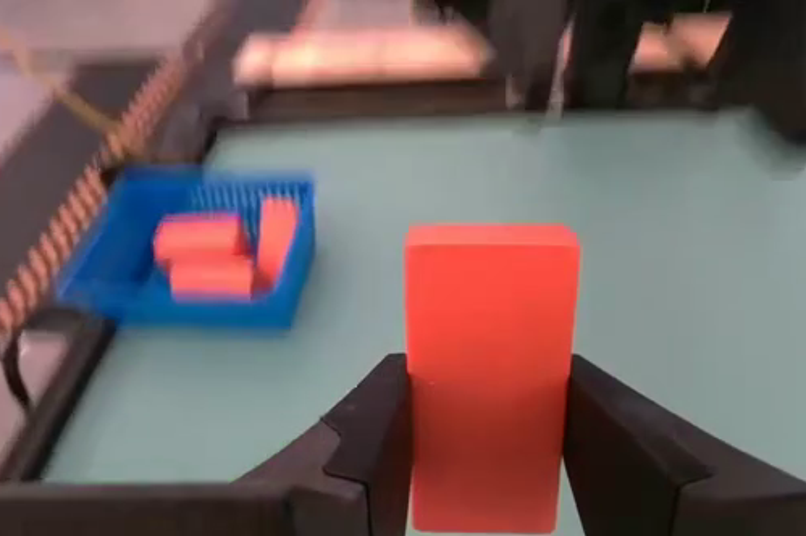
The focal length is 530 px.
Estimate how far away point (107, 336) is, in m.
0.370
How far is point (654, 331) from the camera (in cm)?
34.1
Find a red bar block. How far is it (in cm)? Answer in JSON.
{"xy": [196, 236], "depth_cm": 38.2}
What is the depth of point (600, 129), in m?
0.458
